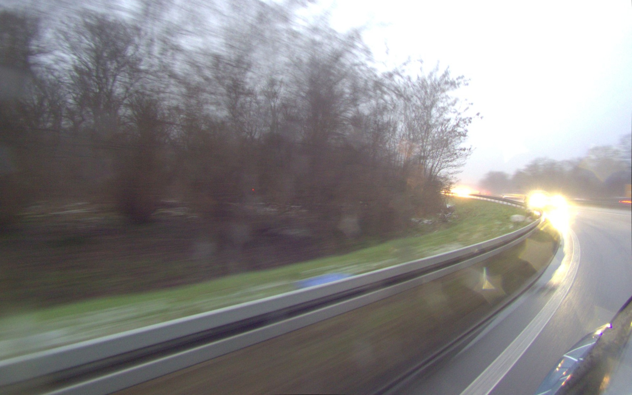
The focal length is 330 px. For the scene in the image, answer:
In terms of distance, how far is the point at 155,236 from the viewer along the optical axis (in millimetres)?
10644

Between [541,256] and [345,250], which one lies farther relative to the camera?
[345,250]

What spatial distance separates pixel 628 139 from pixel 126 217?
80666 mm

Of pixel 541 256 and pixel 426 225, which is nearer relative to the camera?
pixel 541 256

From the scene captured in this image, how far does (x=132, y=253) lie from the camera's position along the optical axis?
8887 mm

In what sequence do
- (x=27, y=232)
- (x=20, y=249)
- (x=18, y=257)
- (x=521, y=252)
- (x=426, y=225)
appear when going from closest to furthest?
(x=521, y=252) < (x=18, y=257) < (x=20, y=249) < (x=27, y=232) < (x=426, y=225)

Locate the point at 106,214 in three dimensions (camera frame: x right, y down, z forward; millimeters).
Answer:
(-9807, 963, 15589)

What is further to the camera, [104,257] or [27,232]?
[27,232]

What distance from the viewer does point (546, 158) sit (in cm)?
939

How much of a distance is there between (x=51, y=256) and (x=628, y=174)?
8243 cm

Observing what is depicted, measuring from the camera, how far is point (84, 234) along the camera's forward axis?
430 inches

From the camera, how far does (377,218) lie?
15399mm

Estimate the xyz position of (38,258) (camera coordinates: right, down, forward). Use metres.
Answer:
(-6.54, 1.48, 7.81)

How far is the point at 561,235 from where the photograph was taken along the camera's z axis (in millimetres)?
11913

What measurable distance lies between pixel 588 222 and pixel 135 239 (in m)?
21.2

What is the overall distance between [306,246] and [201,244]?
148 inches

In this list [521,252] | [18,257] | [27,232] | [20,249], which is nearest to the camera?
[521,252]

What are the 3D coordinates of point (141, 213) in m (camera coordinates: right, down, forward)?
(-6.06, 0.67, 11.64)

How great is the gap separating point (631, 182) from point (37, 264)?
81992 mm

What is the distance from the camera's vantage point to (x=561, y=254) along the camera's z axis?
8209 mm

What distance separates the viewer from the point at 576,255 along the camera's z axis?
8253 mm

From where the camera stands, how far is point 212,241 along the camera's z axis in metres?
10.1

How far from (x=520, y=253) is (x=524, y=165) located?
376 cm
